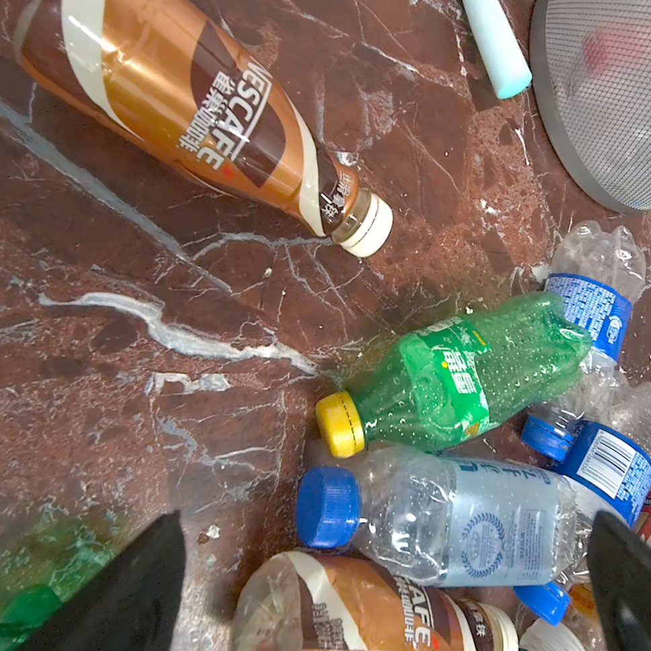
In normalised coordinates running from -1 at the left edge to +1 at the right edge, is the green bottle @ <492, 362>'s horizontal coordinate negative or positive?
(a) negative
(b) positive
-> (b) positive
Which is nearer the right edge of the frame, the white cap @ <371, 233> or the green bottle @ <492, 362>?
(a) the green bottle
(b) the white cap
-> (a) the green bottle
